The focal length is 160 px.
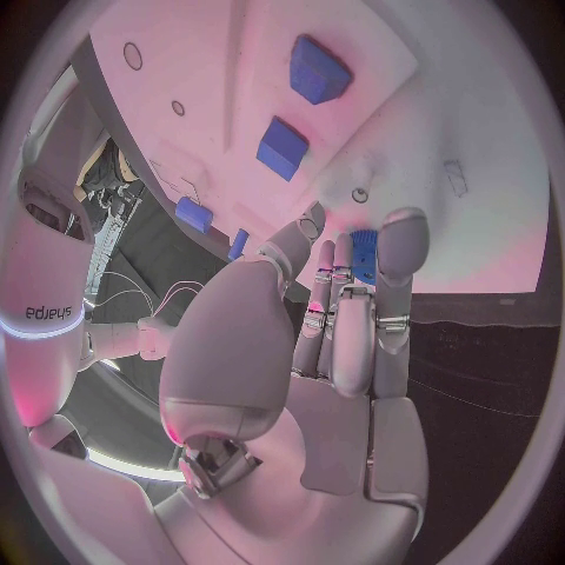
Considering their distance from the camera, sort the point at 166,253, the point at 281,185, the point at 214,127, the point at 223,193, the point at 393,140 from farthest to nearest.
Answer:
the point at 166,253, the point at 223,193, the point at 281,185, the point at 214,127, the point at 393,140

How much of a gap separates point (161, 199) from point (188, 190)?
0.322 meters

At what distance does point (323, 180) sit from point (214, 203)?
170 millimetres

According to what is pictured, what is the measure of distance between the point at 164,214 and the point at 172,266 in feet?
1.373

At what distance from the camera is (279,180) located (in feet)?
0.364

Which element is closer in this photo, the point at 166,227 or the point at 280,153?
the point at 280,153

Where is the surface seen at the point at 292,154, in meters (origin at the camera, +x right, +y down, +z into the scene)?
(0.003, -0.051, 0.069)

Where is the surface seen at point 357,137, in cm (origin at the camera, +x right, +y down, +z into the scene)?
(3.5, -5.8, 6.1)

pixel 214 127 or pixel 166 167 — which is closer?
pixel 214 127

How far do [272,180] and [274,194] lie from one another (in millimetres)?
15

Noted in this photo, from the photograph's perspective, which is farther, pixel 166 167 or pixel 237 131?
pixel 166 167

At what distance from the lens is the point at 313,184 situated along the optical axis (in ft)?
0.330

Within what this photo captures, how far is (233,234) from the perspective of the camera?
27.6 centimetres

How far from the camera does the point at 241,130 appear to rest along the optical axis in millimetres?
83

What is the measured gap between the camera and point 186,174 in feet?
0.439

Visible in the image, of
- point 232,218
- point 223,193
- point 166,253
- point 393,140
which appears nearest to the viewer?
point 393,140

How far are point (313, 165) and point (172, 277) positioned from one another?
142.3cm

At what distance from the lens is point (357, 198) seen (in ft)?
0.252

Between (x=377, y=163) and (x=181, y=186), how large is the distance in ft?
0.663

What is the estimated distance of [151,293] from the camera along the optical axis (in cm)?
101.1

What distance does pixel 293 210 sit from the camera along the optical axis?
136 millimetres

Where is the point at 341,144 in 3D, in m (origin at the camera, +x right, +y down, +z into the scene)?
(0.027, -0.054, 0.064)

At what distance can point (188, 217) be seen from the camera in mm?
229
